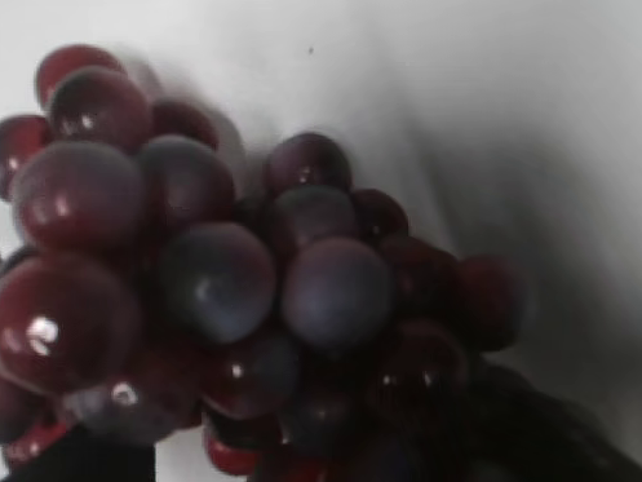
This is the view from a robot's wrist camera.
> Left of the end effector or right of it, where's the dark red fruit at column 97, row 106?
Left, I think.
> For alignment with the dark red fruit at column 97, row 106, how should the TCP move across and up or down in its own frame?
It's 4.1 cm left and 6.0 cm up in the gripper's frame.
